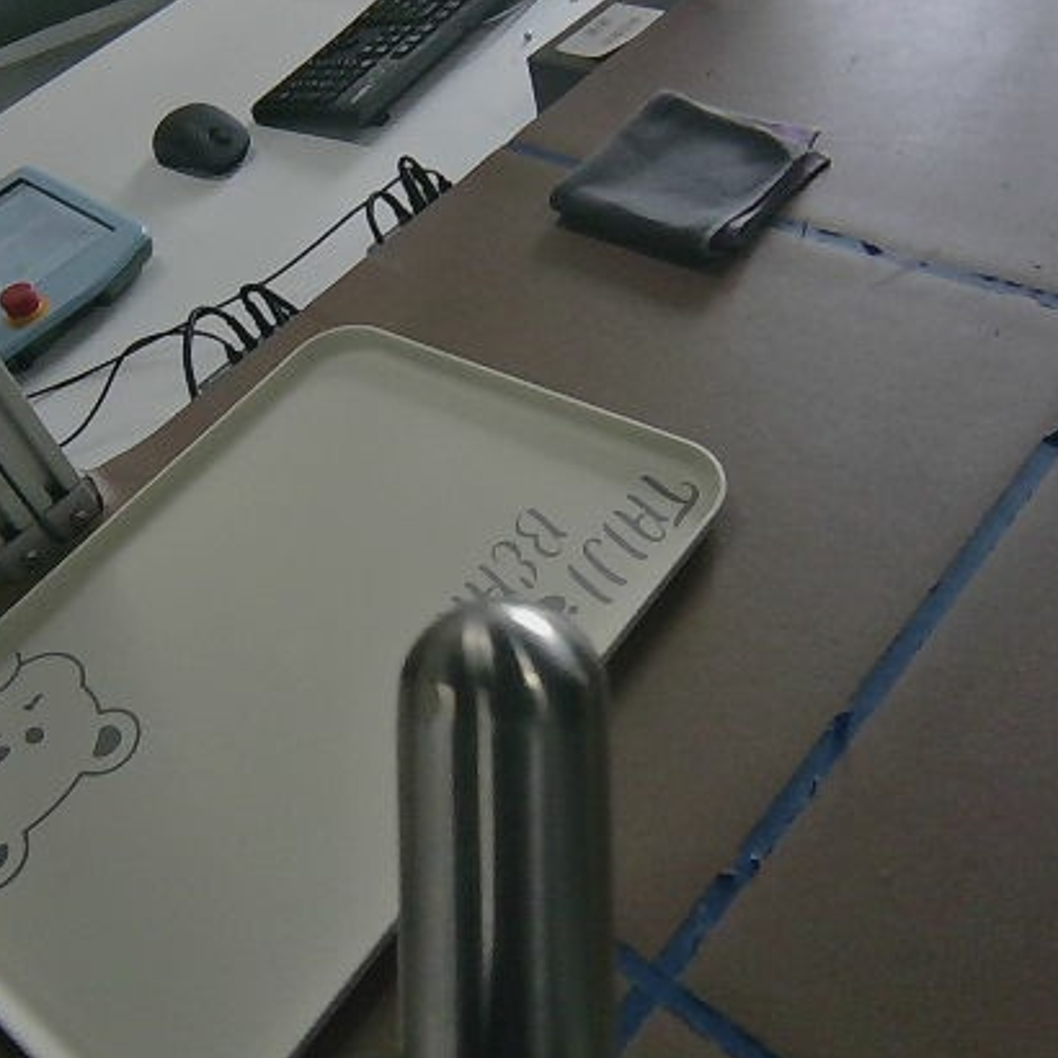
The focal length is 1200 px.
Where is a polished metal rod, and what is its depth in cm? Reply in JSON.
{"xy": [504, 780], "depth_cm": 10.5}
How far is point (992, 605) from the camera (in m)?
0.468
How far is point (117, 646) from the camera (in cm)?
56.2
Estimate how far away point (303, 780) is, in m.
0.490
